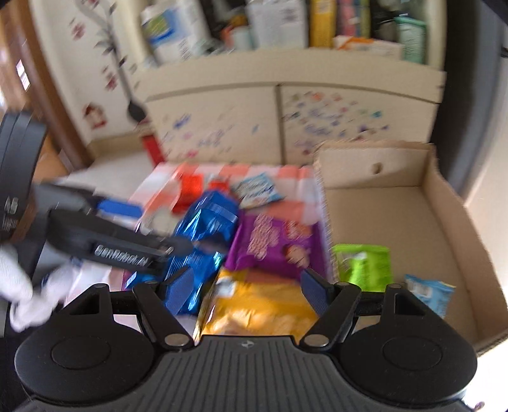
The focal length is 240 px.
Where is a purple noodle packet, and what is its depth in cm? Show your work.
Position in the image: (283, 248)
Edge pixels: (233, 240), (322, 252)
Size in pixels = sqrt((322 - 233)^2 + (252 - 240)^2) = 90 px
True size: about 10.4 cm
Distance = focal length * true size / size in pixels = 240 * 10.4 / 90 = 27.7 cm
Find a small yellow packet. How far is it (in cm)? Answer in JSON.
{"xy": [249, 302], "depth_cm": 20.0}
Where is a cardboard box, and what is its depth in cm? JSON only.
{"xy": [385, 193], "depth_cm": 32.0}
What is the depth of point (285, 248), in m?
0.257
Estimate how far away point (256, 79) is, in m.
0.326
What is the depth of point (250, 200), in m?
0.352
